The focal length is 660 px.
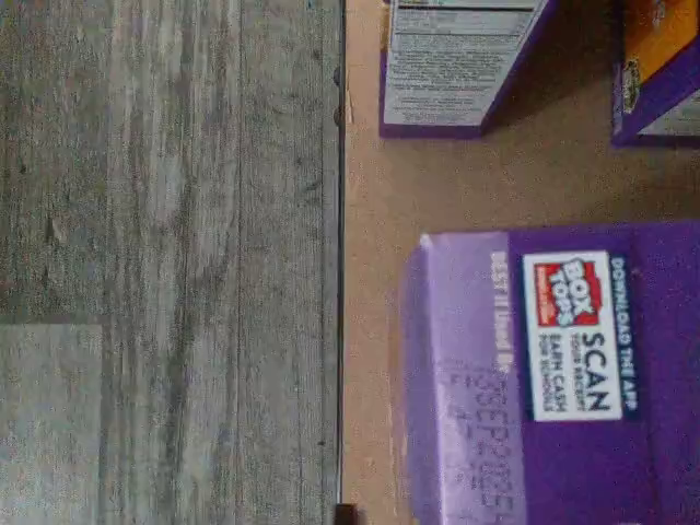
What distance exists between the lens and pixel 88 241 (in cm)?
37.6

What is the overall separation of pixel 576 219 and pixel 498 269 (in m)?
0.217

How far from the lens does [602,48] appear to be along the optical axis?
0.304 m

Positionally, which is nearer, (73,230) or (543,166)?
(543,166)

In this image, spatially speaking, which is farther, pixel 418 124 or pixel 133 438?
pixel 133 438

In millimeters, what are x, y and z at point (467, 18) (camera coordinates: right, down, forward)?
(30, -71, 183)

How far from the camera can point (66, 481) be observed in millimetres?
367

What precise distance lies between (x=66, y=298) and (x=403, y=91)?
0.778 ft

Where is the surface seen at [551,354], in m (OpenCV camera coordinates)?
(0.028, 0.012, 0.097)

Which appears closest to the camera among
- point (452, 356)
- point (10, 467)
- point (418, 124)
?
point (452, 356)

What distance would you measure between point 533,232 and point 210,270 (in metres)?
0.295

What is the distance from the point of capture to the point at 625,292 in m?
0.098

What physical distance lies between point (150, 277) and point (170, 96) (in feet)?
0.342

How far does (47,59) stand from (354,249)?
8.86 inches

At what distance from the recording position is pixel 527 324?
3.87 inches

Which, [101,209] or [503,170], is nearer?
[503,170]

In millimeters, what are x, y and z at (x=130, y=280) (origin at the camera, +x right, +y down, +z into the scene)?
(-129, 3, 374)

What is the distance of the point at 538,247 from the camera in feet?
0.327

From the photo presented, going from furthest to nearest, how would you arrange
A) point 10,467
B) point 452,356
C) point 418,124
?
point 10,467, point 418,124, point 452,356

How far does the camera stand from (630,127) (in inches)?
11.07

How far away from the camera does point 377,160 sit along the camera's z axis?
307 mm

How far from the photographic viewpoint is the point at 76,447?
0.368 metres

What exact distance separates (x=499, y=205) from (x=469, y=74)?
8.9 cm
